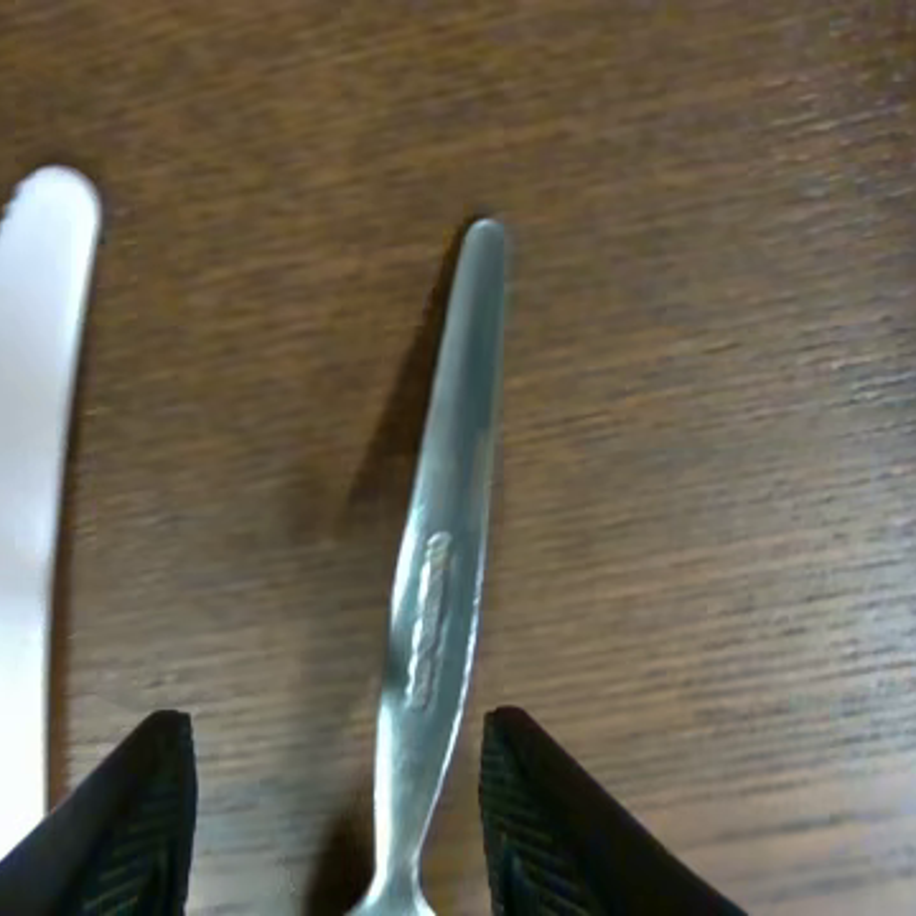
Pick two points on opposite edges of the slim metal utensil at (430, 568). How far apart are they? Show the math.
Physical size ~ 1.2 cm
Opposite edges: (399, 564), (482, 575)
Apparent size = sqrt((482 - 399)**2 + (575 - 564)**2) = 84 px
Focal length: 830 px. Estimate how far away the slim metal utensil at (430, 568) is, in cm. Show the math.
Distance = focal length * physical size / apparent size = 830 * 1.2 / 84 = 11.9 cm
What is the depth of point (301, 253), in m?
0.107
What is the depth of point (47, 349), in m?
0.112
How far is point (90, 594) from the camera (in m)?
0.123
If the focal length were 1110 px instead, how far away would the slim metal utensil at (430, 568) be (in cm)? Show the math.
Distance = focal length * physical size / apparent size = 1110 * 1.2 / 84 = 15.9 cm
